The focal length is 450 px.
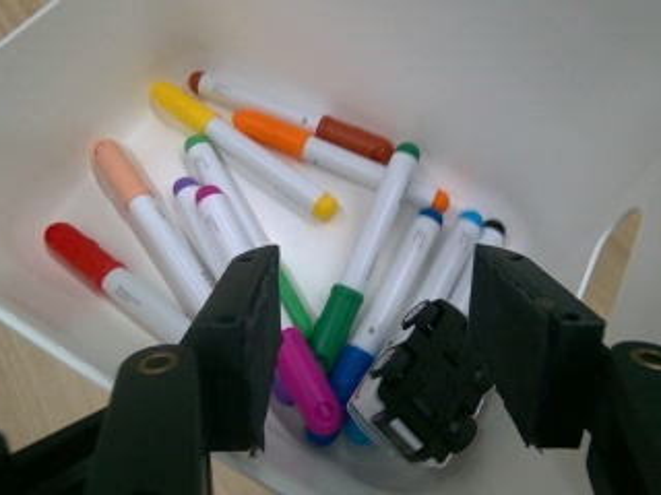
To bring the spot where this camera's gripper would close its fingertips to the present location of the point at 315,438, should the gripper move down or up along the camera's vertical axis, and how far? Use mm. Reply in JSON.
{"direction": "down", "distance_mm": 79}

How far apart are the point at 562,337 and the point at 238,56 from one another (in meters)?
0.26

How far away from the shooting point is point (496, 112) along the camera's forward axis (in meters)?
0.22

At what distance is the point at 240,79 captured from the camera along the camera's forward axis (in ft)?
0.92

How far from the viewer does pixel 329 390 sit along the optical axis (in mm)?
207

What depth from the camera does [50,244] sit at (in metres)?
0.23

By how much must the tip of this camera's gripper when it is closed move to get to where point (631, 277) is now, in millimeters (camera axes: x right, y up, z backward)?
(83, -1, -25)

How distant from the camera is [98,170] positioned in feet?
0.82

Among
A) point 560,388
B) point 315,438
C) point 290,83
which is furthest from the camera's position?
point 290,83

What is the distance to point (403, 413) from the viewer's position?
0.18m

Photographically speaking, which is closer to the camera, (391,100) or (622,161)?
(622,161)

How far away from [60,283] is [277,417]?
12.9 centimetres

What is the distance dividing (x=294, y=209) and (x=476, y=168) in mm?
106

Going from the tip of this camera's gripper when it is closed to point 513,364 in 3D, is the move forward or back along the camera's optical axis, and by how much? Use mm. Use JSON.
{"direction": "back", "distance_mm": 30}

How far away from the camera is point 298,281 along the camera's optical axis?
0.24m

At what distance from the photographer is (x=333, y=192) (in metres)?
0.27

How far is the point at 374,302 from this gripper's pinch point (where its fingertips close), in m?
0.13

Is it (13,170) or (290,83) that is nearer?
(13,170)

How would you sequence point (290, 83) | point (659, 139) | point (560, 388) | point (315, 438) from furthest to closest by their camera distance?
point (290, 83) > point (315, 438) > point (659, 139) > point (560, 388)

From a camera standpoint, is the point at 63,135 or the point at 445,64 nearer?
the point at 445,64

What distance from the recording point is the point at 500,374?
87 mm

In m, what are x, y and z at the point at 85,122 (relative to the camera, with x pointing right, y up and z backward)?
(-0.133, 0.068, -0.244)

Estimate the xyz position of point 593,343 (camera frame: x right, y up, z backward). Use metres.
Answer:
(0.042, -0.015, -0.070)

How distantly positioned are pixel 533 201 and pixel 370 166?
0.09 meters

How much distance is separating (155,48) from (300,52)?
8.4cm

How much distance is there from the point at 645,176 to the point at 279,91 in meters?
0.20

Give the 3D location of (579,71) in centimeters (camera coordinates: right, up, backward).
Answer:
(10.0, 7.1, -17.8)
